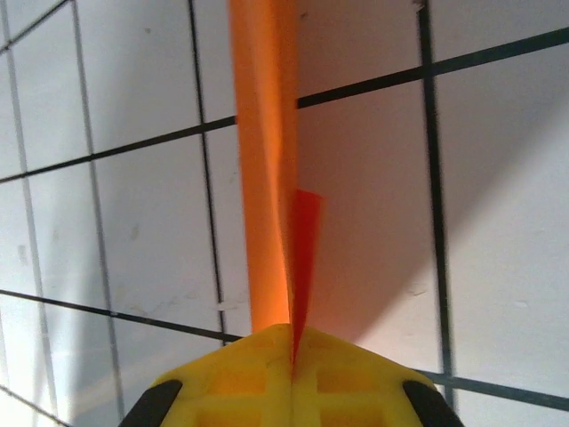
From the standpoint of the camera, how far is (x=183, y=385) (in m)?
0.063

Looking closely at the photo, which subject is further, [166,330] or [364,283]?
[166,330]

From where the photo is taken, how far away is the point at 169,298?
19.1cm

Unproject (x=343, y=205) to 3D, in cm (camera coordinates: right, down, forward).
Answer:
(2.2, -0.4, 13.0)

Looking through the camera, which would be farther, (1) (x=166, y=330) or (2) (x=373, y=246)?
(1) (x=166, y=330)

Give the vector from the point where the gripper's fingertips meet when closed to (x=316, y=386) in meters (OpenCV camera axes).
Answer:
(0.005, -0.003, -0.030)

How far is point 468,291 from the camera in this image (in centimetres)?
10.9

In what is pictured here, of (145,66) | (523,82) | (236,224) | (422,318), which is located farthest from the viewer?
(145,66)

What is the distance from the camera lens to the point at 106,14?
0.199 meters

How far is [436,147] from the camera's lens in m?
0.110

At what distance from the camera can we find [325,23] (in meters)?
0.127

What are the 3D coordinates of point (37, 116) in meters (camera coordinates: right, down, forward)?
(-0.180, -0.073, 0.256)

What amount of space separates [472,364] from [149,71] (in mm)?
192

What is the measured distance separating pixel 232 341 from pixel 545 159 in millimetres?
141

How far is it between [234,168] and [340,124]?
53mm

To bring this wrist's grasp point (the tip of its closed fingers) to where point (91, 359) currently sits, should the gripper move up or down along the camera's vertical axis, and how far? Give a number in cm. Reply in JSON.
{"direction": "down", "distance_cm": 6.8}

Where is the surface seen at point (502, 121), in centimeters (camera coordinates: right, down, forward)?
(6.3, -2.7, 10.0)

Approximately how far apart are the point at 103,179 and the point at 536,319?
0.223 m

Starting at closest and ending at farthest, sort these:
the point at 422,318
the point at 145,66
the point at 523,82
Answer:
the point at 523,82 < the point at 422,318 < the point at 145,66

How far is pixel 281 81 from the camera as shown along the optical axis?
13.7 cm

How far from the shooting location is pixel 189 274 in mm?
180

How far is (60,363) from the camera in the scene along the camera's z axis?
273 millimetres

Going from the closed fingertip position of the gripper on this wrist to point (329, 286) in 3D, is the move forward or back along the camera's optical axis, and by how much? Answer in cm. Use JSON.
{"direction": "forward", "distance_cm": 4.2}

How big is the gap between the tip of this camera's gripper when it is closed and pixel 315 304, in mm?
48

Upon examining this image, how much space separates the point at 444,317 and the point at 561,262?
3.6 cm

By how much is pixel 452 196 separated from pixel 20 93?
31.2cm

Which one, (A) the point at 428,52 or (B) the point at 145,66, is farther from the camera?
(B) the point at 145,66
